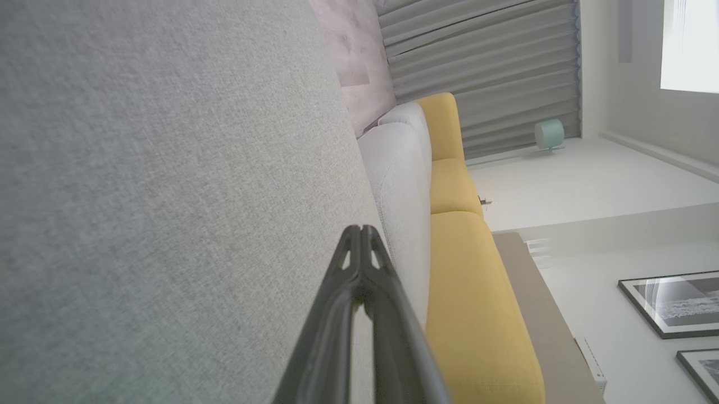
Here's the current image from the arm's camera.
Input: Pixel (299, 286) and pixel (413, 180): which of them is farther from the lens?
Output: pixel (413, 180)
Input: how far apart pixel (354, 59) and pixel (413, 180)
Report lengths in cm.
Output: 125
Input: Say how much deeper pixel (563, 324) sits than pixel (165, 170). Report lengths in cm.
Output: 102
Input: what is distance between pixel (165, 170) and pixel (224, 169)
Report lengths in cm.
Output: 4
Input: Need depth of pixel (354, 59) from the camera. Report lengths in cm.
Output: 184
